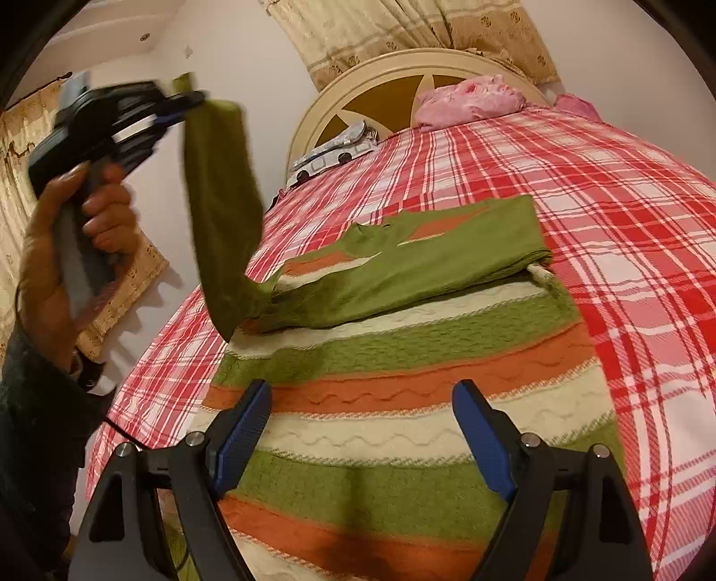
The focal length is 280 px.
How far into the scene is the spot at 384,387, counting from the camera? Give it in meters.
0.189 meters
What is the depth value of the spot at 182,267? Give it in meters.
1.539 meters
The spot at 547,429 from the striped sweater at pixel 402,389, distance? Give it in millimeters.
101 millimeters
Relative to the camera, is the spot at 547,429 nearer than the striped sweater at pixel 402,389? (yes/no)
yes
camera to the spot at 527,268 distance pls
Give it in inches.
7.8 inches
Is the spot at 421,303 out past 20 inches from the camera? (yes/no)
no
